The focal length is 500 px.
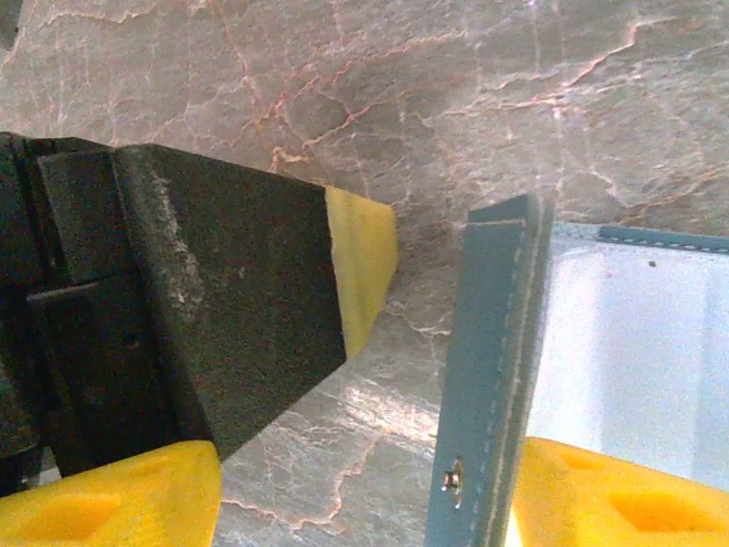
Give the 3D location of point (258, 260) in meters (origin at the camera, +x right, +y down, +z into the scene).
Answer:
(-0.020, -0.002, 0.092)

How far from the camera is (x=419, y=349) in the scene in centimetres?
14.7

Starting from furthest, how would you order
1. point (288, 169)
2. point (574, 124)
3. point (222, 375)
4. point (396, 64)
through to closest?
point (288, 169) > point (396, 64) > point (574, 124) > point (222, 375)

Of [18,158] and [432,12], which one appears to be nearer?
[18,158]

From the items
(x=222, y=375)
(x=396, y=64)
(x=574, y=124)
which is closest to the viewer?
(x=222, y=375)

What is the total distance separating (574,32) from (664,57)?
0.021m

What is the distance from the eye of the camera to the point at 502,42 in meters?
0.130

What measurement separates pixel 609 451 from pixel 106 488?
113 millimetres

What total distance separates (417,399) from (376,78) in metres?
0.096

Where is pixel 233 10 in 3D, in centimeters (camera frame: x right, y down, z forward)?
(-4.5, -9.1, 17.1)

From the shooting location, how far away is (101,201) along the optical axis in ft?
0.263

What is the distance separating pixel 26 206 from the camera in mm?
77

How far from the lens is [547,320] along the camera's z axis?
0.129m

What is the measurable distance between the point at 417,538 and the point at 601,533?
10.5cm

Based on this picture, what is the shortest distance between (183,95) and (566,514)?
18.0cm

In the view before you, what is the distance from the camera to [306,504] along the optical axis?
6.74 inches

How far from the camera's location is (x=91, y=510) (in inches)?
2.81

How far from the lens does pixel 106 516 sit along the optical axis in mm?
71

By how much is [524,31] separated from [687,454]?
11.0cm

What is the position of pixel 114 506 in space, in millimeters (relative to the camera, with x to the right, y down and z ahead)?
(-35, 33, 70)

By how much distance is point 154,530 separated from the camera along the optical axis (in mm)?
67

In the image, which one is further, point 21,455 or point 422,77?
point 422,77

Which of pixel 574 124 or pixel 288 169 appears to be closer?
pixel 574 124
